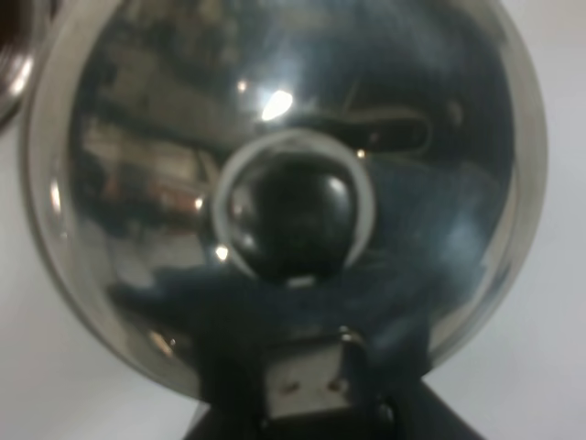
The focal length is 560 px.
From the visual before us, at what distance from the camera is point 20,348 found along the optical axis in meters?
0.211

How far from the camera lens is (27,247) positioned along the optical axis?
0.195 meters

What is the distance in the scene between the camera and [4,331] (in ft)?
0.666

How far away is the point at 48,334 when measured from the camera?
21.8 cm
